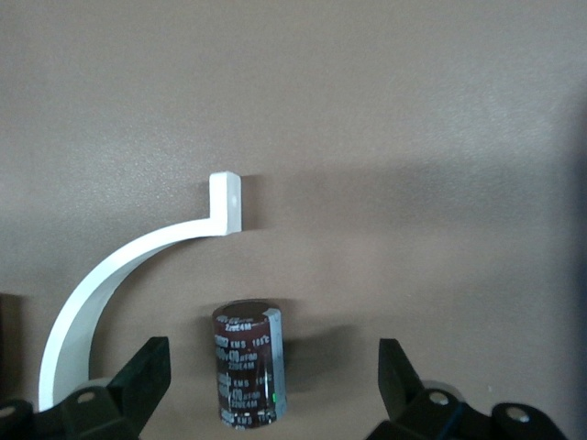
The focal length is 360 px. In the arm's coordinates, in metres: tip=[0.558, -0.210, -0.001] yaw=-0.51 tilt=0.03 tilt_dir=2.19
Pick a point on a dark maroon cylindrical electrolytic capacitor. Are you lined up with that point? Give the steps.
Dark maroon cylindrical electrolytic capacitor: pixel (249, 362)
Where the gripper would land: (274, 358)
Offset right in the image ≈ -0.007 m
Offset up in the image ≈ 0.009 m
Image right, in the arm's axes = (cos(yaw), sin(yaw)) = (cos(-0.51), sin(-0.51)) = (0.873, -0.488)
Image up, in the arm's axes = (-sin(yaw), cos(yaw)) = (0.488, 0.873)
Move = offset right · image right + offset up · image up = -0.007 · (0.873, -0.488) + 0.009 · (0.488, 0.873) = (-0.002, 0.011) m
New position = tip + move = (0.558, -0.210) + (-0.002, 0.011) = (0.556, -0.199) m
Distance to move = √((-0.002)² + 0.011²) = 0.011 m
Lined up (within 0.02 m)? 0.011 < 0.02, so yes
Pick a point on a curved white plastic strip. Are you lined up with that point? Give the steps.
Curved white plastic strip: pixel (119, 269)
Where the gripper would land: (274, 358)
Offset right in the image ≈ -0.059 m
Offset up in the image ≈ 0.047 m
Image right, in the arm's axes = (cos(yaw), sin(yaw)) = (cos(-0.51), sin(-0.51)) = (0.873, -0.488)
Image up, in the arm's axes = (-sin(yaw), cos(yaw)) = (0.488, 0.873)
Move = offset right · image right + offset up · image up = -0.059 · (0.873, -0.488) + 0.047 · (0.488, 0.873) = (-0.029, 0.070) m
New position = tip + move = (0.558, -0.210) + (-0.029, 0.070) = (0.529, -0.140) m
Distance to move = √((-0.029)² + 0.070²) = 0.076 m
Lined up (within 0.02 m)? 0.076 ≥ 0.02, so no
